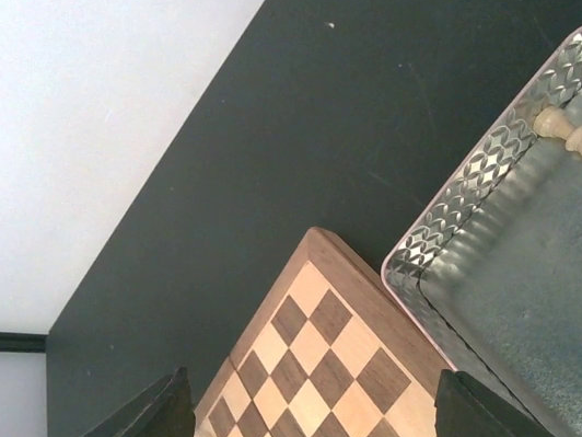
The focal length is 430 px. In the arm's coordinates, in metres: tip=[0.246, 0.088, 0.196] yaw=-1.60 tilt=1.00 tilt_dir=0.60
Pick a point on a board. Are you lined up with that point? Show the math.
Board: at (317, 411)
Where the gripper would land if lowered straight down: (552, 386)
Gap right in the image ≈ -0.149 m
Gap up in the image ≈ -0.017 m
Image right, in the arm's axes = (cos(yaw), sin(yaw)) = (cos(-1.60), sin(-1.60)) = (-0.029, -1.000)
Image up, in the arm's axes = (-sin(yaw), cos(yaw)) = (1.000, -0.029)
Move = gap right × image right + gap up × image up = -0.149 × (-0.029, -1.000) + (-0.017) × (1.000, -0.029) = (-0.013, 0.149) m
Target = tip + move = (0.246, 0.088) + (-0.013, 0.149) = (0.233, 0.237) m
Distance to move = √((-0.013)² + 0.149²) = 0.150 m
Lined up (within 0.02 m)? 0.150 ≥ 0.02, so no
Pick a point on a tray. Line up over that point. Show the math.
Tray: at (523, 272)
Where the gripper would land if lowered straight down: (552, 386)
Gap right in the image ≈ -0.006 m
Gap up in the image ≈ 0.062 m
Image right, in the arm's axes = (cos(yaw), sin(yaw)) = (cos(-1.60), sin(-1.60)) = (-0.029, -1.000)
Image up, in the arm's axes = (-sin(yaw), cos(yaw)) = (1.000, -0.029)
Move = gap right × image right + gap up × image up = -0.006 × (-0.029, -1.000) + 0.062 × (1.000, -0.029) = (0.062, 0.004) m
Target = tip + move = (0.246, 0.088) + (0.062, 0.004) = (0.308, 0.092) m
Distance to move = √(0.062² + 0.004²) = 0.062 m
Lined up to begin with (within 0.02 m)? 0.062 ≥ 0.02, so no
